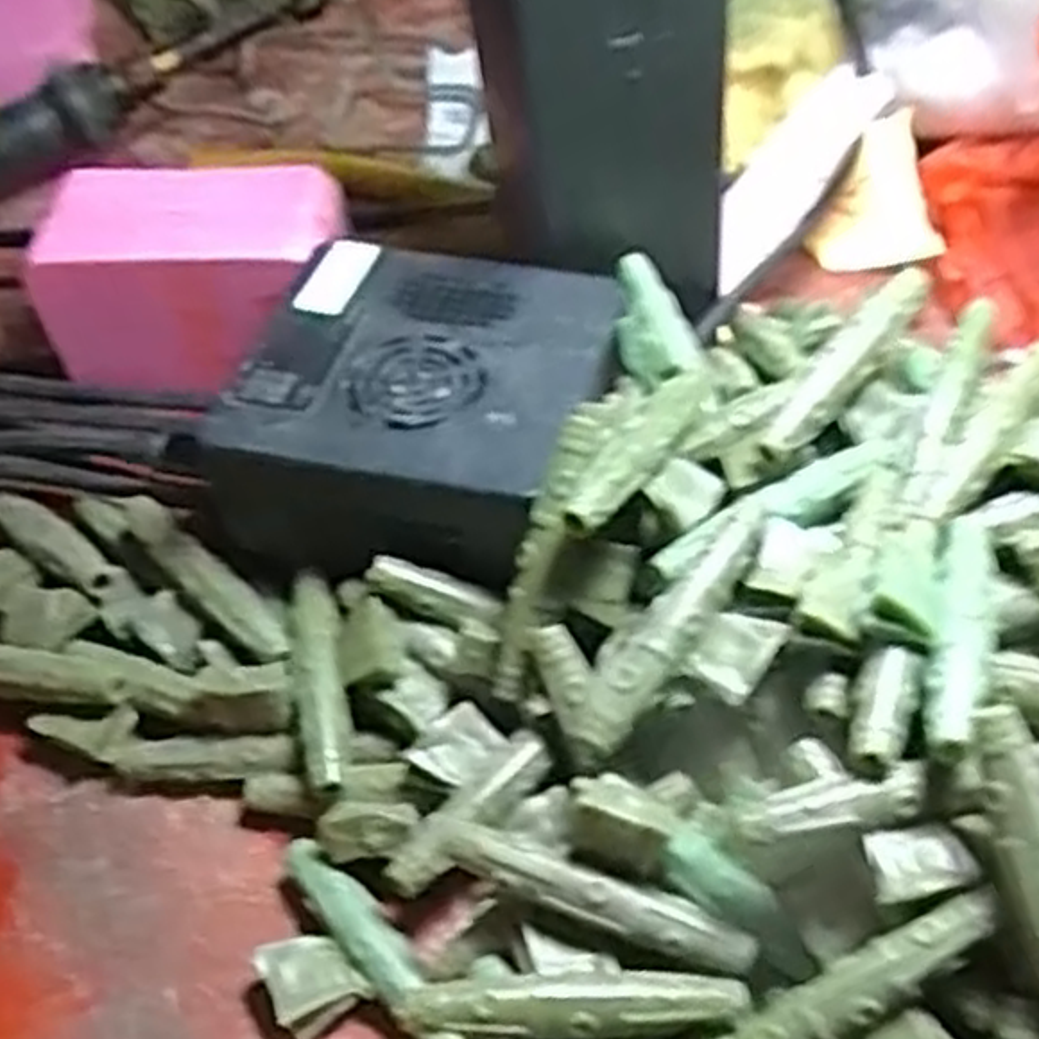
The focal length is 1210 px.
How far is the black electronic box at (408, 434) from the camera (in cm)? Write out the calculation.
Endpoints: (224, 393), (601, 393)
Real size ≈ 8.4 cm
Size in the image = 601 - 224 = 377 px
Depth = focal length × real size / size in the image = 1210 × 8.4 / 377 = 27.0 cm
